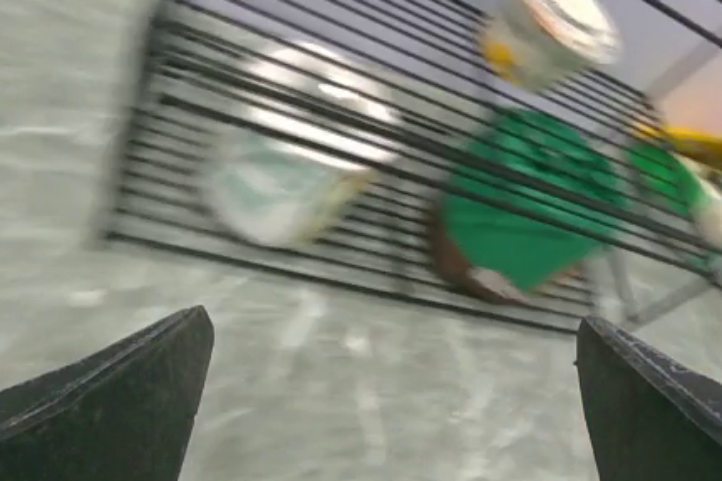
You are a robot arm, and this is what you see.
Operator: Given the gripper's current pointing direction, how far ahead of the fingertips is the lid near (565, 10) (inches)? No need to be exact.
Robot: 13 inches
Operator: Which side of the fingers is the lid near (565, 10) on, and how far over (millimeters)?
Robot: right 104 millimeters
